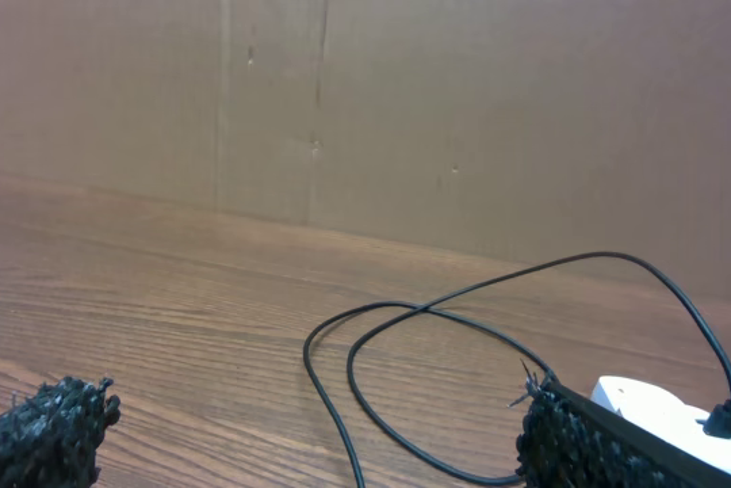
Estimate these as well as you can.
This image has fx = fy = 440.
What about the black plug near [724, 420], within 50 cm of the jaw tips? Yes.
